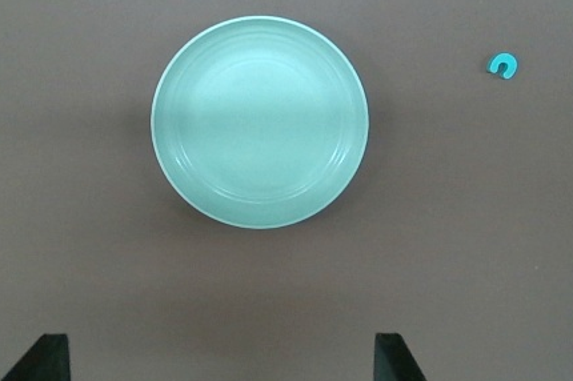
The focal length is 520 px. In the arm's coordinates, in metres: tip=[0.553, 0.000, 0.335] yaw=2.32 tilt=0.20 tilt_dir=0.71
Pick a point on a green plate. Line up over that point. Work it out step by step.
Green plate: pixel (259, 109)
Going straight down, the gripper lands at: (247, 115)
Offset right in the picture ≈ 0.011 m
Offset up in the picture ≈ 0.005 m
Picture right, in the arm's axes = (cos(yaw), sin(yaw)) = (cos(2.32), sin(2.32)) = (-0.681, 0.732)
Picture up, in the arm's axes = (-sin(yaw), cos(yaw)) = (-0.732, -0.681)
Move = offset right * picture right + offset up * picture up = 0.011 * (-0.681, 0.732) + 0.005 * (-0.732, -0.681) = (-0.011, 0.005) m
New position = tip + move = (0.553, 0.000) + (-0.011, 0.005) = (0.542, 0.005) m
Distance to move = sqrt((-0.011)^2 + 0.005^2) = 0.012 m
Lined up before the move (within 0.02 m)? 0.012 < 0.02, so yes
